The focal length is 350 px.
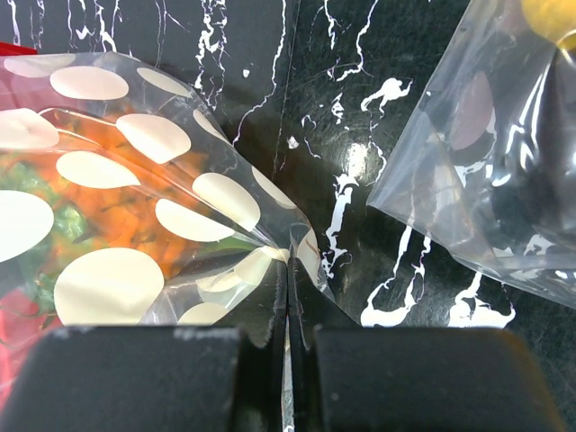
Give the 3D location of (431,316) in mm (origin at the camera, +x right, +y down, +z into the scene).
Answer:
(66, 45, 164)

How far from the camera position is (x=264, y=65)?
7.39 inches

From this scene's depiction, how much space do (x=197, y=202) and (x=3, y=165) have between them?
6.7 centimetres

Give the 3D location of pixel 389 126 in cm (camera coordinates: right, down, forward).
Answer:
(4.4, -4.2, 15.9)

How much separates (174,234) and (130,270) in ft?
0.067

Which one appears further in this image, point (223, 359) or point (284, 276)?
point (284, 276)

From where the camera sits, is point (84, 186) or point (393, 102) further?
point (393, 102)

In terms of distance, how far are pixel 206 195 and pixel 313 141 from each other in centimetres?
6.6

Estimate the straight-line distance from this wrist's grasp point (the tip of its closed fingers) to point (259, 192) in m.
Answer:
0.035

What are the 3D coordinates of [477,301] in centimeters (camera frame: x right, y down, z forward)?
(8.1, 3.6, 15.3)

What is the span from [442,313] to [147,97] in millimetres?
171

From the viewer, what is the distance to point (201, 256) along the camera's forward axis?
5.29 inches

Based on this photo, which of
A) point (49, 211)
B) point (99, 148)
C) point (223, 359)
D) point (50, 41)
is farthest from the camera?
point (50, 41)

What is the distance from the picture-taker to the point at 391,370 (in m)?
0.031

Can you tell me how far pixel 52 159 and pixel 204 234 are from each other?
61 mm

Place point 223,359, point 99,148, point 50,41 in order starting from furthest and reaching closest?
point 50,41 > point 99,148 > point 223,359

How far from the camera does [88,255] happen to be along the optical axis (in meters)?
0.118

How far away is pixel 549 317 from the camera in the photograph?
0.458 ft

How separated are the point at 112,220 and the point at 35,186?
2.7 centimetres

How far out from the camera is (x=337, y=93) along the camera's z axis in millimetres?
169

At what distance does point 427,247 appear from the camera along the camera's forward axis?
160 mm

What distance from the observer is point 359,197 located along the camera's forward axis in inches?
6.80

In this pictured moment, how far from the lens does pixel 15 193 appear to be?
0.117 m

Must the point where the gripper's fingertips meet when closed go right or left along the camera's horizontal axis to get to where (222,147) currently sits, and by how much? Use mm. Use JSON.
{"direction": "left", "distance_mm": 30}

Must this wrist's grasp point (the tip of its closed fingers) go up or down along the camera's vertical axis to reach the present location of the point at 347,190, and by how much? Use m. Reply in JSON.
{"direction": "up", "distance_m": 0.034}

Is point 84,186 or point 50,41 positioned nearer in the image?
point 84,186

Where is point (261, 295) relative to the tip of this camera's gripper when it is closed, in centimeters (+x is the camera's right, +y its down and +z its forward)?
(-0.7, 0.3, -4.7)
